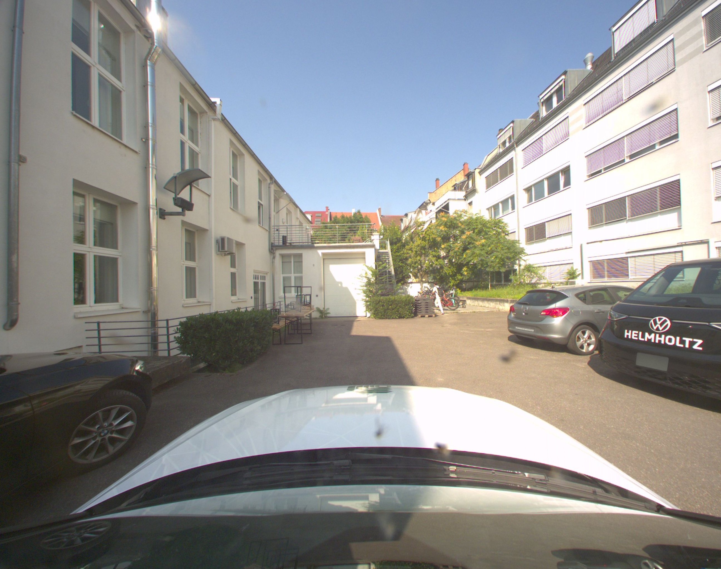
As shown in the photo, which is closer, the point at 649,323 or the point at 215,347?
the point at 649,323

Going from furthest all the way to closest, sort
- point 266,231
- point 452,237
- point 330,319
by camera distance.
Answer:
1. point 452,237
2. point 266,231
3. point 330,319

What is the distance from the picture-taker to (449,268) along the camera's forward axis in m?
22.3

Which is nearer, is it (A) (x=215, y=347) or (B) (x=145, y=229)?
(A) (x=215, y=347)

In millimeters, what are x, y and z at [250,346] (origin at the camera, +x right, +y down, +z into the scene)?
(-2196, 1196, 5161)

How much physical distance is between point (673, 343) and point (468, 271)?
18.1 metres

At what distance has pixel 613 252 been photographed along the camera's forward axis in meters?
14.4

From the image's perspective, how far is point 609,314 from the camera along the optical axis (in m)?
4.35

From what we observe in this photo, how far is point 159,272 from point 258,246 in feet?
22.2

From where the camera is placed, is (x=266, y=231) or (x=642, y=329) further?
(x=266, y=231)

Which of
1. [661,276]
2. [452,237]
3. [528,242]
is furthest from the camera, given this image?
[452,237]

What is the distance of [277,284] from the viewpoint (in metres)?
15.0

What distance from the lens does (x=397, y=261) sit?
2578cm

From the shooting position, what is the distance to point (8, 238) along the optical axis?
3.89 m

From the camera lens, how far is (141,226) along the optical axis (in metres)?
6.25

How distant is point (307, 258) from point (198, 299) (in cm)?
677

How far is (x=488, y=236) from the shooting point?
65.8ft

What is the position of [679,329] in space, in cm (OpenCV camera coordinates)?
(396, 58, 341)

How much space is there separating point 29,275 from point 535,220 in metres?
24.1

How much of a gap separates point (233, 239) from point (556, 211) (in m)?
19.7

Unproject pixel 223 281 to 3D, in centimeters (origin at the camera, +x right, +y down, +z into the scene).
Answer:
(-518, -7, 984)

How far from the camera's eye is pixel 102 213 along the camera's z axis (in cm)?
608

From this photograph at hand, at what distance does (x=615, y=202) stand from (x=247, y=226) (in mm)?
18772
